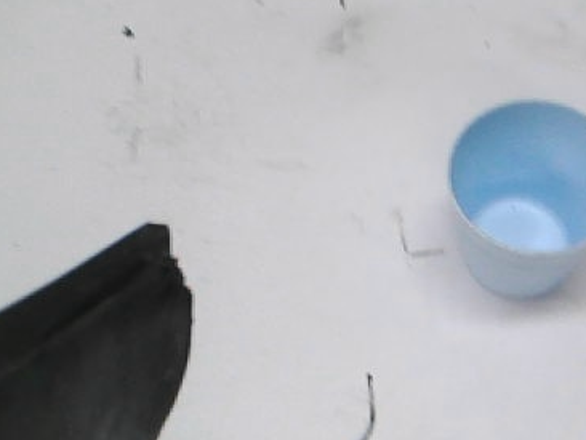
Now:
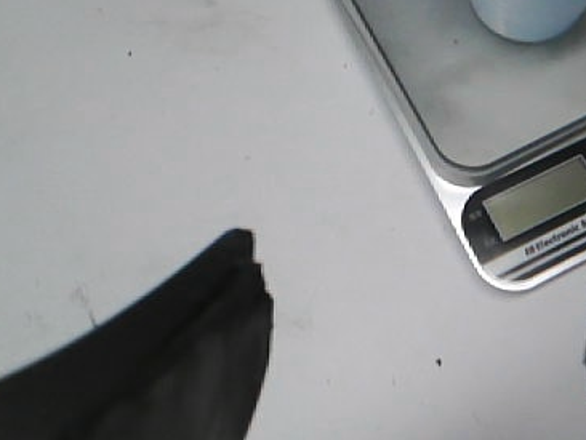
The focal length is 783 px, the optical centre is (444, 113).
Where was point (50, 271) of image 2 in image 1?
[387, 185]
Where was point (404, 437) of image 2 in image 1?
out of view
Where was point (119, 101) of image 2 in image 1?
[473, 77]
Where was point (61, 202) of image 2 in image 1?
[409, 136]
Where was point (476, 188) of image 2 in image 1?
out of view
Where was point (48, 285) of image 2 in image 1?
[383, 195]
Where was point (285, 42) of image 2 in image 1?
out of view
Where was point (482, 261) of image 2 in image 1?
out of view
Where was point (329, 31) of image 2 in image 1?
out of view
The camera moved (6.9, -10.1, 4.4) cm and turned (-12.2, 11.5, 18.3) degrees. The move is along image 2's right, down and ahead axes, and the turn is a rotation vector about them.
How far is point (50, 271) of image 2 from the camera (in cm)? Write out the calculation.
Same point in image 1: (387, 185)
Lens distortion: small
With the camera's turn undone = (387, 185) rotated by (12.2, -11.5, -18.3) degrees = (226, 60)
Disparity in y = 60 - 271 = -211 px
Pixels from centre = 60 - 113 = -53 px
Depth = (focal length · move down - pixels from centre · move ahead) / disparity = (783 · (-10.1) - (-53) · 4.4) / (-211) = (-7908.3 - (-233.2)) / (-211) = -7675.1 / (-211) = 36.4 cm
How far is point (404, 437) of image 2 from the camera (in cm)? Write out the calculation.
Same point in image 1: out of view, so can't triangulate
Estimated depth ≈ 34.6 cm
